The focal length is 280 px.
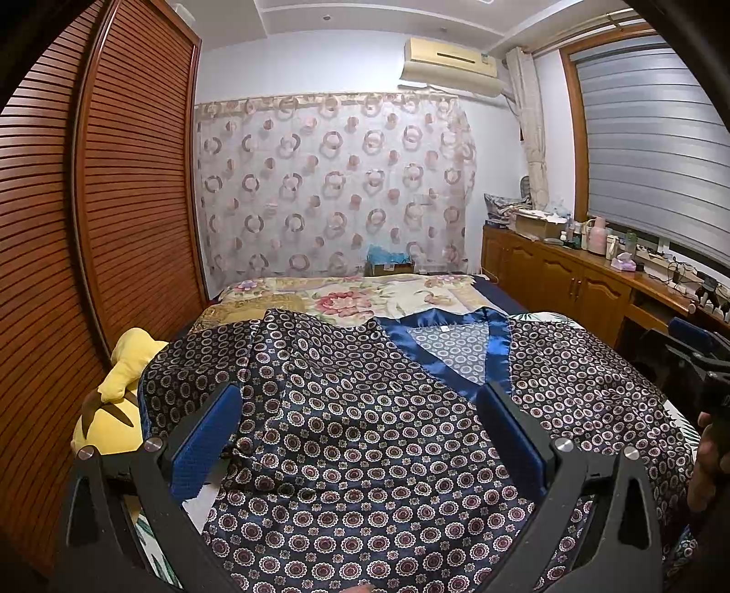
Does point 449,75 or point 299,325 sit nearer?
point 299,325

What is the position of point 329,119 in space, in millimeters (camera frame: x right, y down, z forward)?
(-216, -1390, 1751)

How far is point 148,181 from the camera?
0.713 meters

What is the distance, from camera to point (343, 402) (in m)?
0.274

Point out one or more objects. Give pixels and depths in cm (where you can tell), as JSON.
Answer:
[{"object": "bed", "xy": [347, 292], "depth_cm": 131.4}, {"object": "yellow plush toy", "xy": [119, 392]}]

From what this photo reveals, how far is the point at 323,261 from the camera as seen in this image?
83.47 inches

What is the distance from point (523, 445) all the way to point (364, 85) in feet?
7.730

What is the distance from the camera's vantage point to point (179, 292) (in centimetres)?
97.4

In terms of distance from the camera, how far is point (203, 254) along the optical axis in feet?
6.560

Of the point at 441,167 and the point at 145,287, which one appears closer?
the point at 145,287

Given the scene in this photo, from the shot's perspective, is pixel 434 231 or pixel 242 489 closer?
pixel 242 489

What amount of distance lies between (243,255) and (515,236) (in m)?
2.037

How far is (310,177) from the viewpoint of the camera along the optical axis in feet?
6.225

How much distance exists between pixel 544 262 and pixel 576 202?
620 mm

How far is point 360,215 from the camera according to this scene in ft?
6.686

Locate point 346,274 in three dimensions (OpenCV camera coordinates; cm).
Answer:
(-9.2, -25.1, 218.0)

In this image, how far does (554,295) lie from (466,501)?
5.497ft

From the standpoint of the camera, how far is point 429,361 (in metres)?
0.360
